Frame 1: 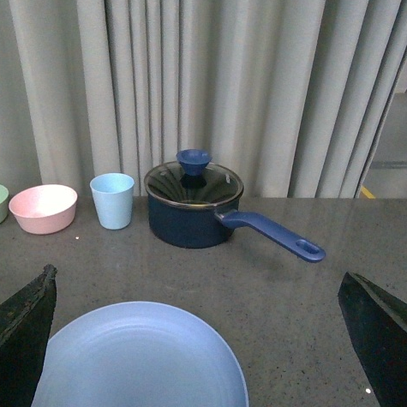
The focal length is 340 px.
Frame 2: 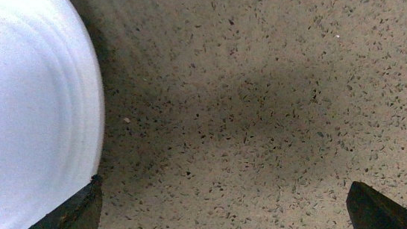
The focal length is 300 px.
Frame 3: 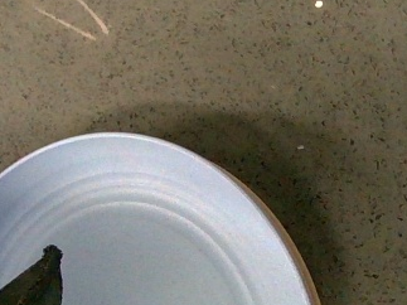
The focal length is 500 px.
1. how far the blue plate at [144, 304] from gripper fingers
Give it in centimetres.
15.8 centimetres
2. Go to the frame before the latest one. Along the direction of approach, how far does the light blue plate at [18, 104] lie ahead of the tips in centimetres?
8.1 centimetres
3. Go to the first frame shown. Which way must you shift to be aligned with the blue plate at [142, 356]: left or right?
Left
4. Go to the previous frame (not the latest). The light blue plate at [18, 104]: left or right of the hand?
Left
